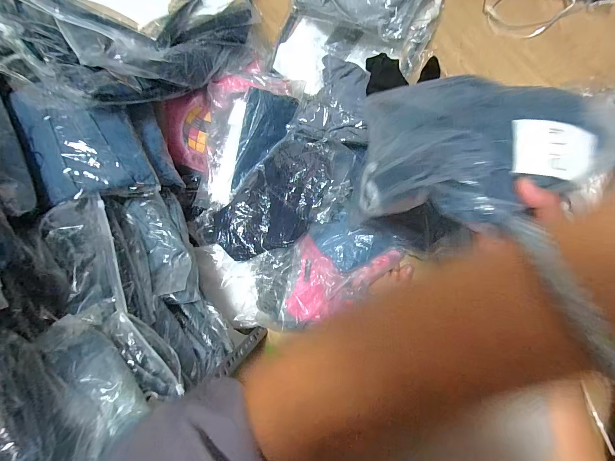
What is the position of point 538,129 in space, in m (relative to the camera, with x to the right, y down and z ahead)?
(0.231, -0.101, 0.283)

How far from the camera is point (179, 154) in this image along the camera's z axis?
61.2cm

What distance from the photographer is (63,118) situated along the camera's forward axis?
0.418 m

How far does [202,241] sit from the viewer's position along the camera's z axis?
569 millimetres

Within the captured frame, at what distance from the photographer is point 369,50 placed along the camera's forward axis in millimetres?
601

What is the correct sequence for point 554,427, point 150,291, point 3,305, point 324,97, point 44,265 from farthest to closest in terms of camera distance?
1. point 324,97
2. point 150,291
3. point 44,265
4. point 3,305
5. point 554,427

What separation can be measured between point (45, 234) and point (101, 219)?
0.210ft

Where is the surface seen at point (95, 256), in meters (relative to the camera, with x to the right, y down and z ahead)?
(-0.295, 0.036, 0.394)

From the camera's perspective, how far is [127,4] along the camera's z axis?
18.89 inches

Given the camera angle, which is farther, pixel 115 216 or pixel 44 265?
pixel 115 216

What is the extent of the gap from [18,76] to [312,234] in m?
0.515

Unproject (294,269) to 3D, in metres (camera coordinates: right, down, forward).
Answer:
(-0.027, 0.081, 0.588)

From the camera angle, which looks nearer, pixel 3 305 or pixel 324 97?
pixel 3 305

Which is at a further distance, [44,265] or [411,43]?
[411,43]

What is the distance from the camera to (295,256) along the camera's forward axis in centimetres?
58.5

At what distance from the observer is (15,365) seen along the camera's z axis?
28.3 cm

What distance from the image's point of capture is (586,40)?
0.596m

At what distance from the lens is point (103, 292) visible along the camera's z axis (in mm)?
377

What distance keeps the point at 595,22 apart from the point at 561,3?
0.294 ft

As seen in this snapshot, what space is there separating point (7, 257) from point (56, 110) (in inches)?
8.88

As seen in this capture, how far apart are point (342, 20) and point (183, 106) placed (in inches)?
14.22

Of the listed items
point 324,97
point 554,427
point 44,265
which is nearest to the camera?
point 554,427

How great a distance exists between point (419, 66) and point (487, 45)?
154 mm
